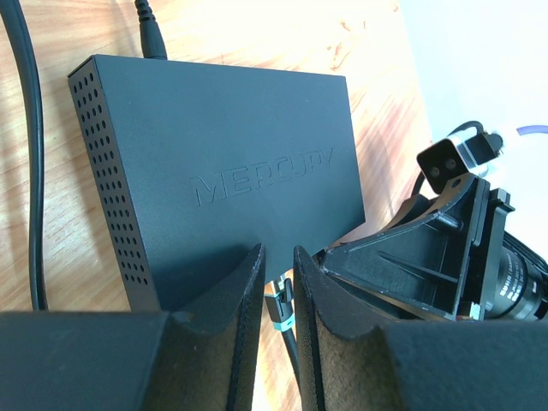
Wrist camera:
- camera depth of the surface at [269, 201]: 158 mm.
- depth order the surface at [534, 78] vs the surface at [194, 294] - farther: The surface at [534, 78].
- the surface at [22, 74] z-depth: 94 mm.
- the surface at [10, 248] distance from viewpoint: 104 mm.
